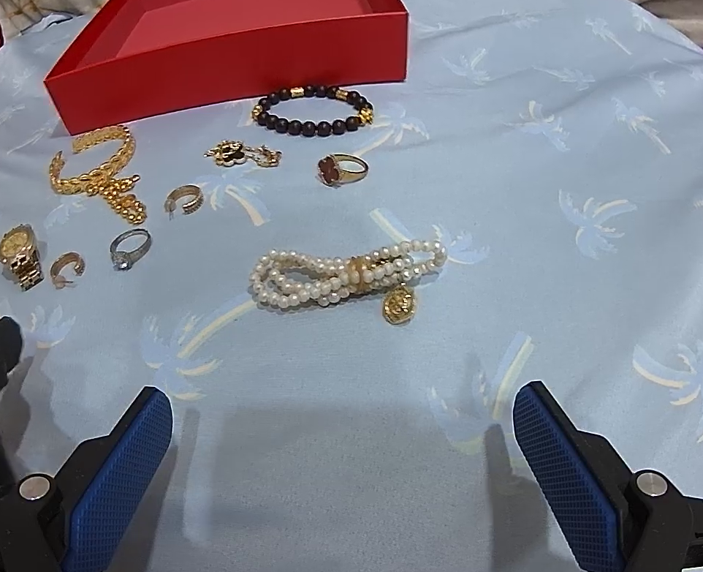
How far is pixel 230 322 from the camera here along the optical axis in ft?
0.522

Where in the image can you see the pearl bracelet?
[342,276]

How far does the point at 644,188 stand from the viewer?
20.1cm

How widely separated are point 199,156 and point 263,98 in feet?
0.199

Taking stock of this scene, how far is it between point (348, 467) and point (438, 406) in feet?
0.109

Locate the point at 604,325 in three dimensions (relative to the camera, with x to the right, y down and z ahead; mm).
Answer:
(94, 15, 149)

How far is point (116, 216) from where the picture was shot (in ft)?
0.660

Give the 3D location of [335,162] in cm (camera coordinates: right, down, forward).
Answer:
(-0.7, -5.6, 20.0)

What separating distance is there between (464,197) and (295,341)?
0.333ft

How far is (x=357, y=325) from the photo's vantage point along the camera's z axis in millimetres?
156

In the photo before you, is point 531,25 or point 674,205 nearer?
point 674,205

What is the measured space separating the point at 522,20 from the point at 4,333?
1.347 feet

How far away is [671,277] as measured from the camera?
16.0 centimetres

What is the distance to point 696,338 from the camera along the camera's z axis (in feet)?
0.464

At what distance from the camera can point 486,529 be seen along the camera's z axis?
11.0cm

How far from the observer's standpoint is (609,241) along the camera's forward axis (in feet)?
0.580

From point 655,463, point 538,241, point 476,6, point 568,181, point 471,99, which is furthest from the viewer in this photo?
point 476,6

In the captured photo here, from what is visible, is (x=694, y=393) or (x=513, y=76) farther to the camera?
(x=513, y=76)
